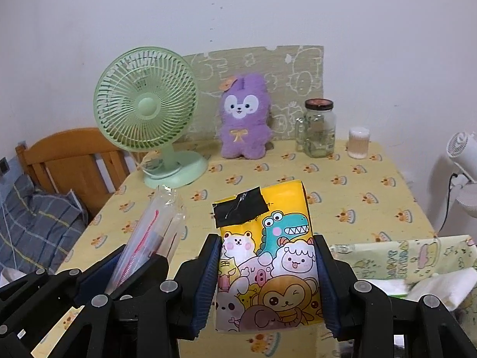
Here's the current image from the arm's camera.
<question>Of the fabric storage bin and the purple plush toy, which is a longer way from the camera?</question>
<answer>purple plush toy</answer>
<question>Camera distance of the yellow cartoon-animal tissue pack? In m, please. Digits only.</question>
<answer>0.096</answer>
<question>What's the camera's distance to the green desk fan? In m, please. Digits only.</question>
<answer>0.369</answer>
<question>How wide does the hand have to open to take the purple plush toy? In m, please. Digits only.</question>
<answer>0.120</answer>
